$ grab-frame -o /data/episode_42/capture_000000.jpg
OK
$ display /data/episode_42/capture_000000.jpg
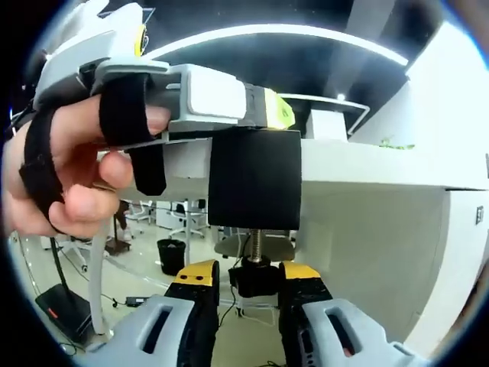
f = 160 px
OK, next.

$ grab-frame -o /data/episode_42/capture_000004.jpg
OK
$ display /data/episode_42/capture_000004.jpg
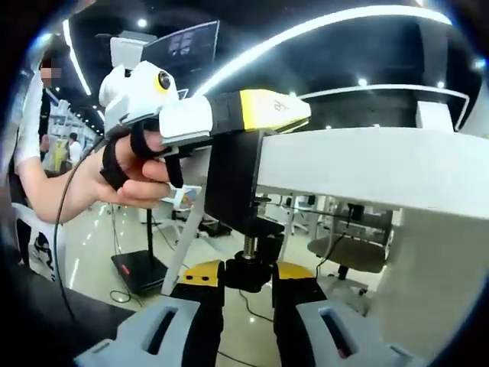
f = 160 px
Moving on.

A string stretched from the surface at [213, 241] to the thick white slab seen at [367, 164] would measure 193.4 cm.
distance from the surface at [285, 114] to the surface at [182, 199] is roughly 149.7 cm
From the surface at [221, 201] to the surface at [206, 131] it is 4.3 cm.
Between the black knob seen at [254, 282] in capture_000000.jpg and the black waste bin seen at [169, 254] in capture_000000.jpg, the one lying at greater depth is the black waste bin.
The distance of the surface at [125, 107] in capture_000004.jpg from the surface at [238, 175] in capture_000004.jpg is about 10.5 cm.
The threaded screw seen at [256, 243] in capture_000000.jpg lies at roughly 10.1 cm from the camera.
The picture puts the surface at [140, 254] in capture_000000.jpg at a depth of 142.7 cm.
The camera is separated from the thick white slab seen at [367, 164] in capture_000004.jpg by 4.1 cm.
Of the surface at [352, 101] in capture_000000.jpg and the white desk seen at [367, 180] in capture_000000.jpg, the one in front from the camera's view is the white desk seen at [367, 180] in capture_000000.jpg.
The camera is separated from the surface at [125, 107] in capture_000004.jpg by 8.5 cm.
